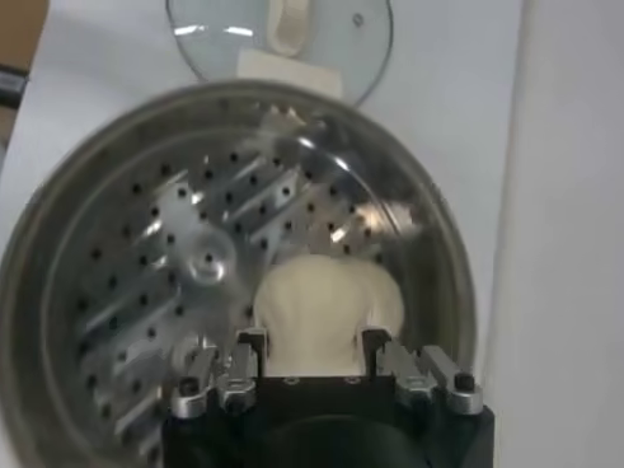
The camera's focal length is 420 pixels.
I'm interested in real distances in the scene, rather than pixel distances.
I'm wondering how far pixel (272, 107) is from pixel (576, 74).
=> 45.1 centimetres
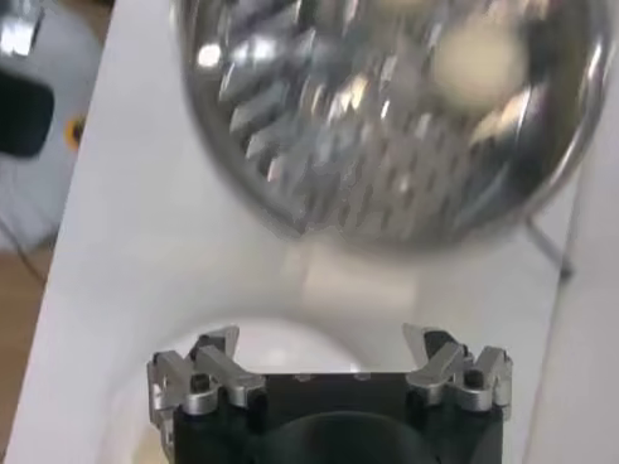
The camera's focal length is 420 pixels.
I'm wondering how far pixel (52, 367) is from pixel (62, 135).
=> 62.7 centimetres
